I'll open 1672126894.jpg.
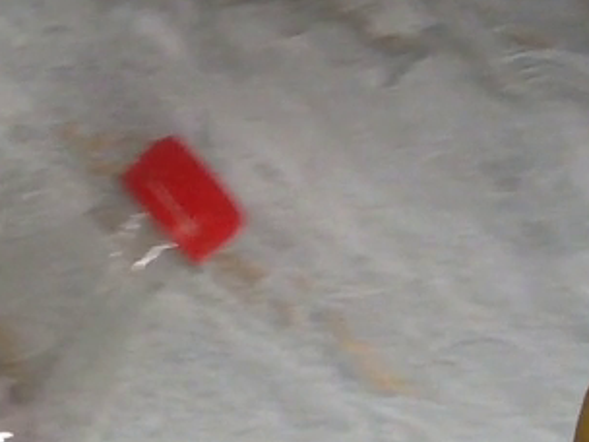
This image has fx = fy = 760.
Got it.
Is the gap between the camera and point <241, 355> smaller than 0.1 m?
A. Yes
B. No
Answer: B
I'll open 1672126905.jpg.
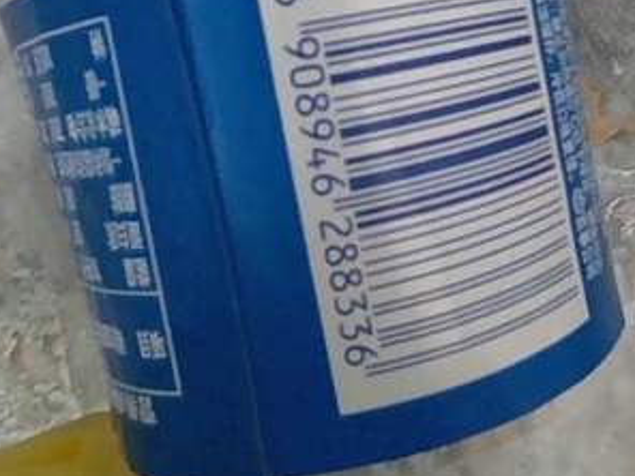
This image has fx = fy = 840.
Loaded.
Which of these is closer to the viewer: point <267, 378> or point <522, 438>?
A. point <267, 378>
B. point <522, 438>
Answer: A
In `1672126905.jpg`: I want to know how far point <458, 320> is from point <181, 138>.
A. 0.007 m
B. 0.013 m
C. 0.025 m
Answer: C
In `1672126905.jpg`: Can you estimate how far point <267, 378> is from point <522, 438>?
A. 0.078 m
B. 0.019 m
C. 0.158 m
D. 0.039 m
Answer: A
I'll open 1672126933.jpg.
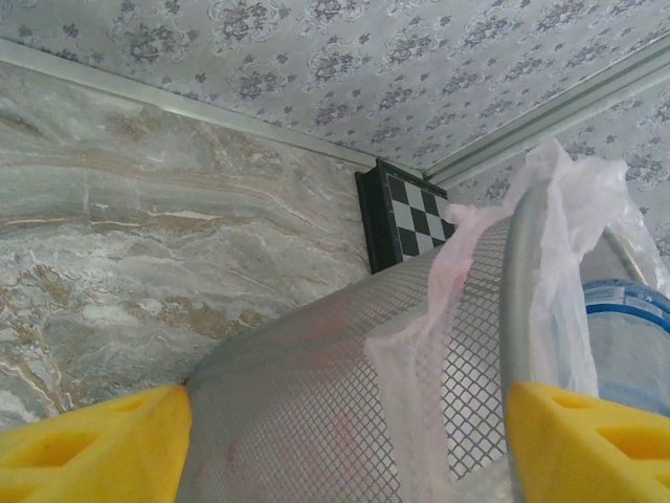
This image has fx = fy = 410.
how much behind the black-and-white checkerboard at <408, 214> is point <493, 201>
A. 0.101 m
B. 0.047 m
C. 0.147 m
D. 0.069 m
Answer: C
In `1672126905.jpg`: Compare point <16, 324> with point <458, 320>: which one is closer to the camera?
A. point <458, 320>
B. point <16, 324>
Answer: A
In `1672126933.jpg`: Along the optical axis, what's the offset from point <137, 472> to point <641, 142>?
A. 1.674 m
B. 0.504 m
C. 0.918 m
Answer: B
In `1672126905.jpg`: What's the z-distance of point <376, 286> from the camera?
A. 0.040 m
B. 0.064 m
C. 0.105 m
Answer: B
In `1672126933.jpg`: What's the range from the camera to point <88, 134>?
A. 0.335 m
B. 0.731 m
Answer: A
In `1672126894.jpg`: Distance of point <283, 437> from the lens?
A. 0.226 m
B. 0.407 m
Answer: A
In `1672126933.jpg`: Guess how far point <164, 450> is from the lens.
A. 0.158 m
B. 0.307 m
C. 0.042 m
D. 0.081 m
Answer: D
